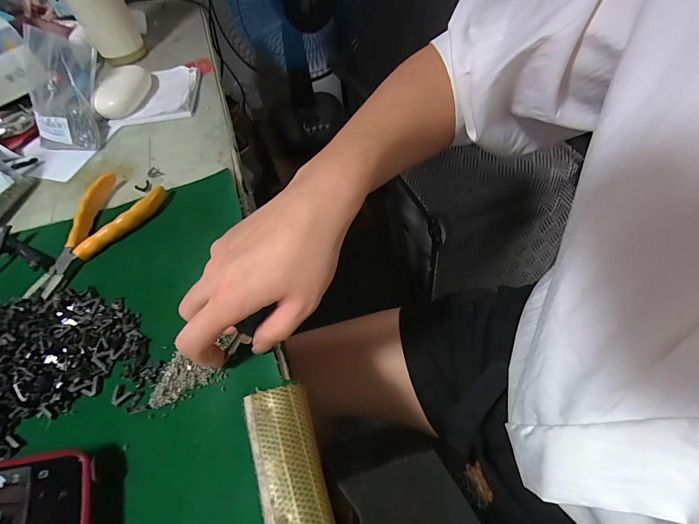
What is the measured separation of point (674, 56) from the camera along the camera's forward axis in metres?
0.157

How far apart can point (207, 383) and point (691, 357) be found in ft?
0.905

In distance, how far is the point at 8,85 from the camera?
472mm

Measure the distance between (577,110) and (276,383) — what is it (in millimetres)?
286

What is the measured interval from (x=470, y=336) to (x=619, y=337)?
0.780 feet

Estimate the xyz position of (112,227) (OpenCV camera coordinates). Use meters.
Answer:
(-0.223, -0.032, 0.332)

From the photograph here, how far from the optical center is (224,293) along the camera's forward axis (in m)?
0.211

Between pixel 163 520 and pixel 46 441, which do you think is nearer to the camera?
pixel 163 520

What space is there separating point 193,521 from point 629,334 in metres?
0.262

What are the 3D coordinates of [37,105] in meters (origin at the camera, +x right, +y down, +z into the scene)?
(-0.355, -0.178, 0.401)

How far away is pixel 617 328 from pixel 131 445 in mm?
299

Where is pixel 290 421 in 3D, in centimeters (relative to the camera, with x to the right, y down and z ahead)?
(-4.0, 10.7, 23.5)

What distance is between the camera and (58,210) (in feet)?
1.238

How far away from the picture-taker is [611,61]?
0.664ft

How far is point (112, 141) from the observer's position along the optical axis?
1.431 feet

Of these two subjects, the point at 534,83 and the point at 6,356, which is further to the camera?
the point at 6,356

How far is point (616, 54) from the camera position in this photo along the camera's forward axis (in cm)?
19.6

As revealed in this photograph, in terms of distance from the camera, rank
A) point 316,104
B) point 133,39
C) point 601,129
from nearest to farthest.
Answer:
point 601,129
point 133,39
point 316,104

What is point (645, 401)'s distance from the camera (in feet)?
0.548

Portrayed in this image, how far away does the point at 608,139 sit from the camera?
0.592 feet

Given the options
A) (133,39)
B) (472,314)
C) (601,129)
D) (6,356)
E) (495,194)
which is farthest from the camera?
(495,194)

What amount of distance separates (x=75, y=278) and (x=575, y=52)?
42.0 cm
